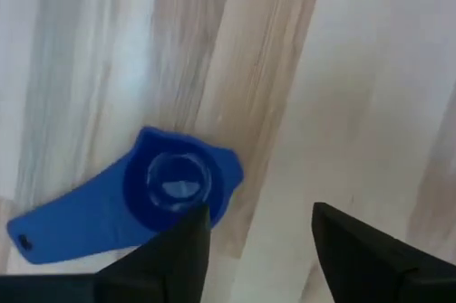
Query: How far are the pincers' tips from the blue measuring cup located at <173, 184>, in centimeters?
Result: 5.6
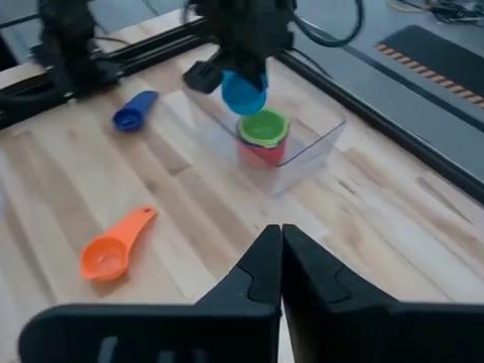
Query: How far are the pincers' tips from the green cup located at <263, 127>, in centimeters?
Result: 43.2
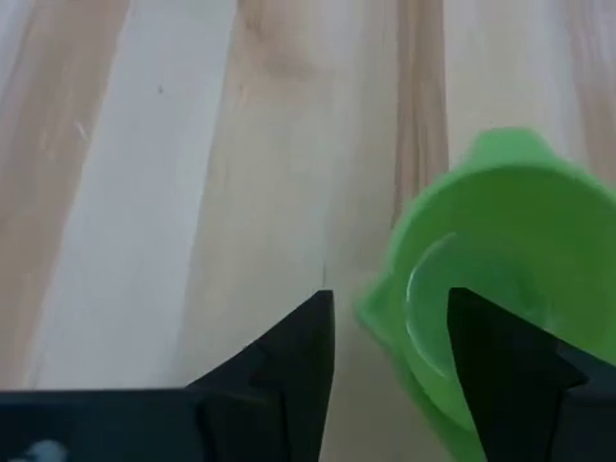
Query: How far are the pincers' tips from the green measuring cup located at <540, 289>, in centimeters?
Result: 5.3
